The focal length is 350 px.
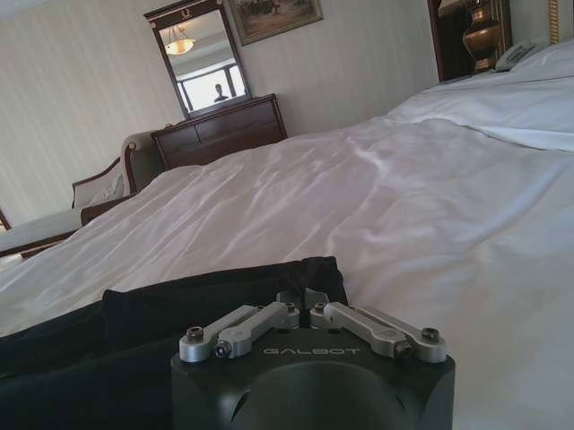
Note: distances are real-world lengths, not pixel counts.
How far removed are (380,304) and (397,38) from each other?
11.738ft

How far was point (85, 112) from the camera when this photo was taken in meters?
3.52

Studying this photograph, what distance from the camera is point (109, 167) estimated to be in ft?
11.89

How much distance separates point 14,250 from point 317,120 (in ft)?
10.17

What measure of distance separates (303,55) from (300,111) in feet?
1.71

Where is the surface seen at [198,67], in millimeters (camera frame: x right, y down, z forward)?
(-813, -1456, 3369)

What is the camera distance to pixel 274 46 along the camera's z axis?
3322mm

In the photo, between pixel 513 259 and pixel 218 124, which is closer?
pixel 513 259

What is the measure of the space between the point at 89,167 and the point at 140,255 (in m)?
3.56

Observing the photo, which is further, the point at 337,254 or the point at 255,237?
the point at 255,237

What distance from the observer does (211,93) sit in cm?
344.5

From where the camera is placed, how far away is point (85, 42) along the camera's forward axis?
3.32 metres

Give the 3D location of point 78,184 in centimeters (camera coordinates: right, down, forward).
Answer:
(-213.9, -35.5, 365.6)

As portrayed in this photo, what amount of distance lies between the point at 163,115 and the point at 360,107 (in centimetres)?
196.1

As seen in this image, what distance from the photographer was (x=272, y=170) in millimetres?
1023

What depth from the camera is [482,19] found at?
6.843 ft

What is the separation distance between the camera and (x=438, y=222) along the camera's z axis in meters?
0.43

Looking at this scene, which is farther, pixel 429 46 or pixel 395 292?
pixel 429 46

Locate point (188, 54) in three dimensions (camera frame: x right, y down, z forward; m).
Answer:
(-0.898, -1.569, 3.327)

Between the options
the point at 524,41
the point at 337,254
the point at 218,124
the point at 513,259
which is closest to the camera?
the point at 513,259

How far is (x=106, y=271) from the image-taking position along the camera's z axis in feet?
2.10

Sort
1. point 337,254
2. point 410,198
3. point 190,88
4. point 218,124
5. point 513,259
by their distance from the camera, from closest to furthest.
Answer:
point 513,259 → point 337,254 → point 410,198 → point 218,124 → point 190,88

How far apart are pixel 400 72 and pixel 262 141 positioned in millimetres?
1515
